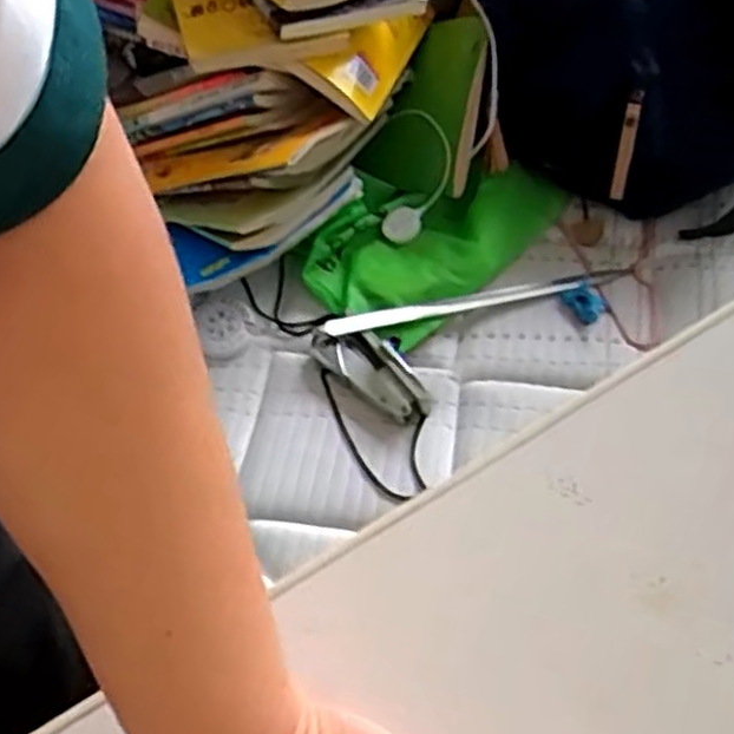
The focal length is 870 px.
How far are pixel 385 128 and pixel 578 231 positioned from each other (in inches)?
8.69

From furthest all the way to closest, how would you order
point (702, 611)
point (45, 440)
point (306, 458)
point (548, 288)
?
point (548, 288) > point (306, 458) > point (702, 611) > point (45, 440)

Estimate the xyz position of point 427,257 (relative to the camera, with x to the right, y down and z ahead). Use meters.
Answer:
(0.058, -0.105, 0.835)

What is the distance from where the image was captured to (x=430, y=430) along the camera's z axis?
78.5cm

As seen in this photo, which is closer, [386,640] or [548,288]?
[386,640]

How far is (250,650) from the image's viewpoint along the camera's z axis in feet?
0.922

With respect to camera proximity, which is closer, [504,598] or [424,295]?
[504,598]

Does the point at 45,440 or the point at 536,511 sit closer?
the point at 45,440

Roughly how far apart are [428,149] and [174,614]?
653 millimetres

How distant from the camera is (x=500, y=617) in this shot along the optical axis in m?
0.371

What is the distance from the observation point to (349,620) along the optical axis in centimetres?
37.0

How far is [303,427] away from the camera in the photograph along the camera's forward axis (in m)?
0.779

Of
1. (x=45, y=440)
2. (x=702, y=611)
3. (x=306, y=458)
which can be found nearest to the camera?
(x=45, y=440)

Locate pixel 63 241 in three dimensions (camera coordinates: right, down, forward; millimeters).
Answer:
(-76, -31, 212)

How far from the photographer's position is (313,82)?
2.571 feet

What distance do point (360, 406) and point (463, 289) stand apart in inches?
5.99

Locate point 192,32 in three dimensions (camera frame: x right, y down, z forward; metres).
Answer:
(-0.154, -0.296, 0.755)

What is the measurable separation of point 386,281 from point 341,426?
0.479ft

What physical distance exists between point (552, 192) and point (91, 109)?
74.4 centimetres

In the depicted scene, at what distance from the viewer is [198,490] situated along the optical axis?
0.261 meters

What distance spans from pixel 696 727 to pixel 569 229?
1.992 feet

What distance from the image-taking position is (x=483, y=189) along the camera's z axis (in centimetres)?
87.4

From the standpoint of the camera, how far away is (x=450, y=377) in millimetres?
803
